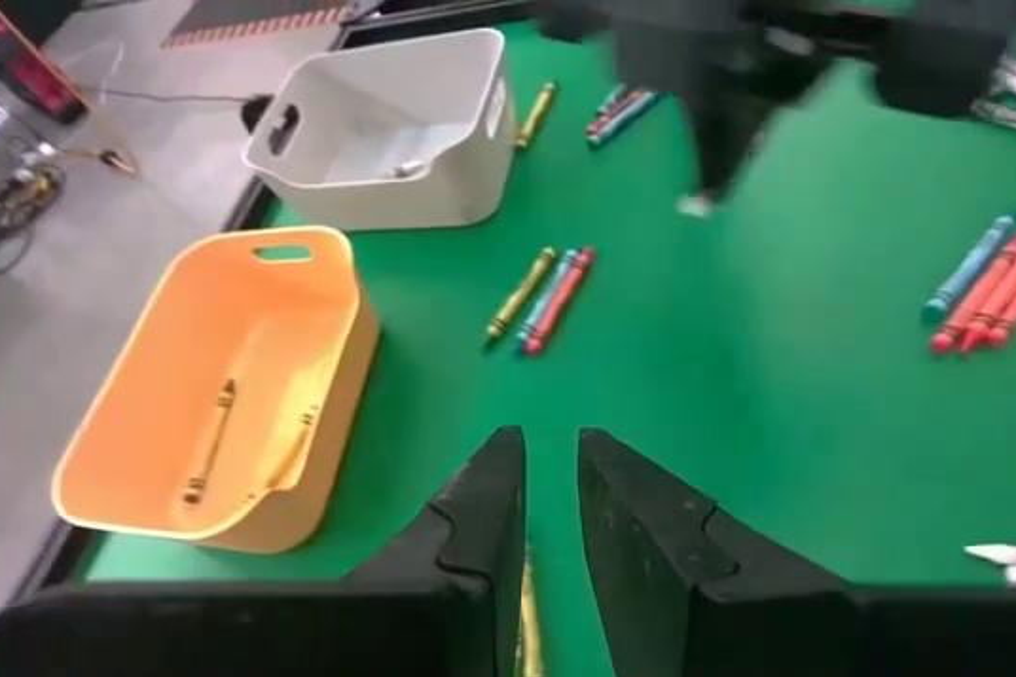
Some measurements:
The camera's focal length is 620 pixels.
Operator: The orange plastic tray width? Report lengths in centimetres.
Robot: The orange plastic tray: about 15 cm.
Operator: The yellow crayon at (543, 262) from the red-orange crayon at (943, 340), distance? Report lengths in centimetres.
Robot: About 24 cm, straight-line.
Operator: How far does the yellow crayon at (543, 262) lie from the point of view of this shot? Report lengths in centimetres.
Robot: About 43 cm.
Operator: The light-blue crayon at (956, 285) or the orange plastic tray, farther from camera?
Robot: The farther one is the orange plastic tray.
